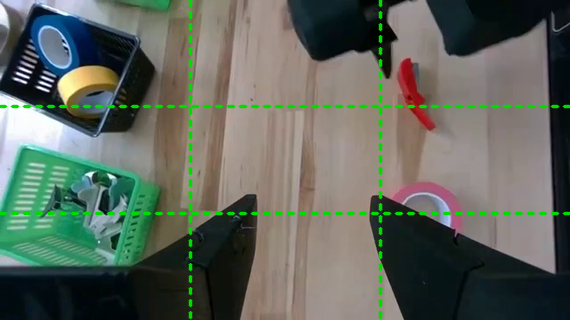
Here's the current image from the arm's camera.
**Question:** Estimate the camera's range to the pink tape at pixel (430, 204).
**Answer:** 27.3cm

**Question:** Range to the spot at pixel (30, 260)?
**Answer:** 28.4cm

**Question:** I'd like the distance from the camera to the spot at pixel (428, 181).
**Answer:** 27.6cm

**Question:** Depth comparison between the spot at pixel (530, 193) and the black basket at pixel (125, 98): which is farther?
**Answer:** the black basket at pixel (125, 98)

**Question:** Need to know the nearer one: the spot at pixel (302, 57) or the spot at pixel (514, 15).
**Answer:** the spot at pixel (514, 15)

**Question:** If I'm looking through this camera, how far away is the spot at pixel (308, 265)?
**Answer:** 28.7cm

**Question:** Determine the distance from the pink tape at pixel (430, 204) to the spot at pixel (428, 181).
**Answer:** 2.1cm

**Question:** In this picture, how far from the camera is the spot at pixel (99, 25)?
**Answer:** 30.4cm

